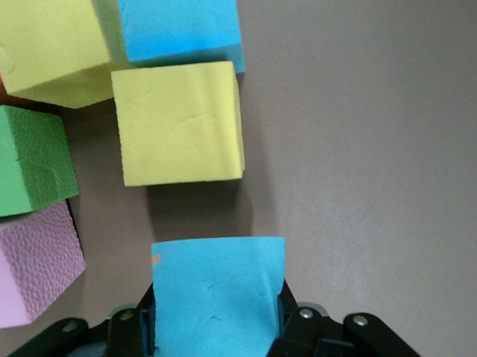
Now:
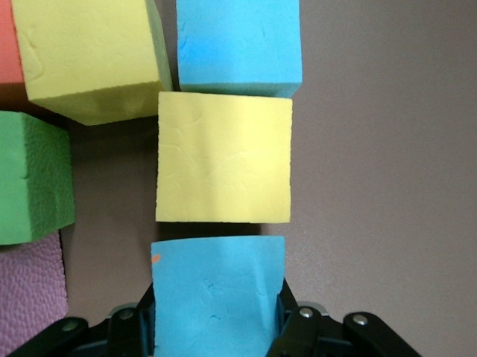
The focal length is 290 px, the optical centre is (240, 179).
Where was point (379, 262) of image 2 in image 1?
[359, 209]
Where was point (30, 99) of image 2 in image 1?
[8, 92]
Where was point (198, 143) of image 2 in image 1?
[151, 114]
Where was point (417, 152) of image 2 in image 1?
[395, 96]
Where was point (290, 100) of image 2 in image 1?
[230, 62]
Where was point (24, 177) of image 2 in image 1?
[17, 159]
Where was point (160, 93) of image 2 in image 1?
[112, 73]
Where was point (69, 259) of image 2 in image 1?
[80, 225]
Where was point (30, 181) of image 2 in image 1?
[23, 163]
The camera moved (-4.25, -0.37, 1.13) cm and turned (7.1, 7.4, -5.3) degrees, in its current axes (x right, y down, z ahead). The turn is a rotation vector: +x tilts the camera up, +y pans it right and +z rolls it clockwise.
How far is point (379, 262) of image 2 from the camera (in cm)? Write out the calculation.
Match in image 1: (359, 209)
Lens distortion: small
Without the rotation = (359, 209) rotated by (-7.1, -7.4, 5.3) degrees = (315, 253)
Parallax in x = 315 - 379 = -64 px
Pixels from centre = 315 - 240 = 75 px
Depth = (focal length * move right - pixels from centre * move ahead) / parallax = (290 * (-4.25) - 75 * 1.13) / (-64) = (-1232.5 - 84.75) / (-64) = -1317.25 / (-64) = 20.6 cm
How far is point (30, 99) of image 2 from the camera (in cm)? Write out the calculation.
Match in image 1: (8, 92)
Lens distortion: small
Without the rotation = (8, 92) rotated by (-7.1, -7.4, 5.3) degrees = (-42, 98)
Parallax in x = -42 - 30 = -72 px
Pixels from centre = -42 - 240 = -282 px
Depth = (focal length * move right - pixels from centre * move ahead) / parallax = (290 * (-4.25) - (-282) * 1.13) / (-72) = (-1232.5 - (-318.66)) / (-72) = -913.84 / (-72) = 12.7 cm
